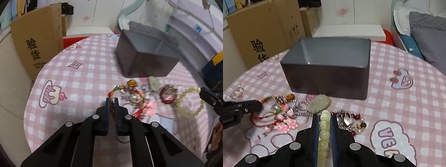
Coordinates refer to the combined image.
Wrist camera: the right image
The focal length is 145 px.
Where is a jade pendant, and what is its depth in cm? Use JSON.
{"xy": [319, 104], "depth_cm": 22.9}
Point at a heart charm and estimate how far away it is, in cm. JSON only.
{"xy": [350, 121], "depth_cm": 19.9}
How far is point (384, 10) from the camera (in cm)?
118.0
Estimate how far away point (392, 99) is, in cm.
22.2
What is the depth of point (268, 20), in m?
0.742
